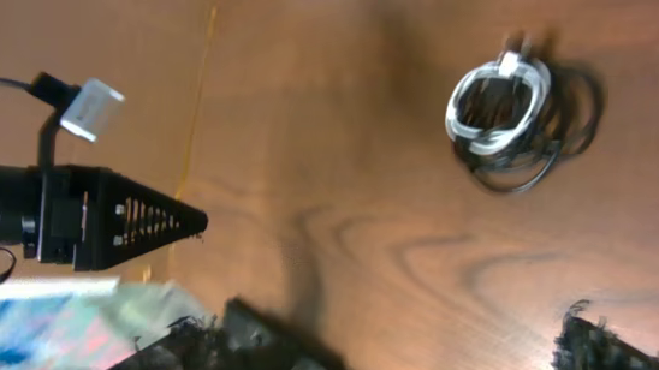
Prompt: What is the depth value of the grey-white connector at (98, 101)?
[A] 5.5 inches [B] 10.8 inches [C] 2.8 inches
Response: B

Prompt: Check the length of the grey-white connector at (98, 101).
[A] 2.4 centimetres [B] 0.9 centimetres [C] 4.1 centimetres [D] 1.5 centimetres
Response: C

